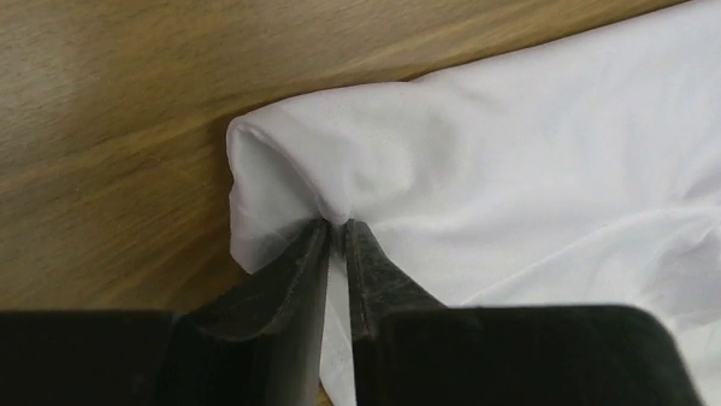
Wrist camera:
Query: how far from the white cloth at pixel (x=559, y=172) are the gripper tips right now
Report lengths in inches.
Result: I estimate 3.6 in.
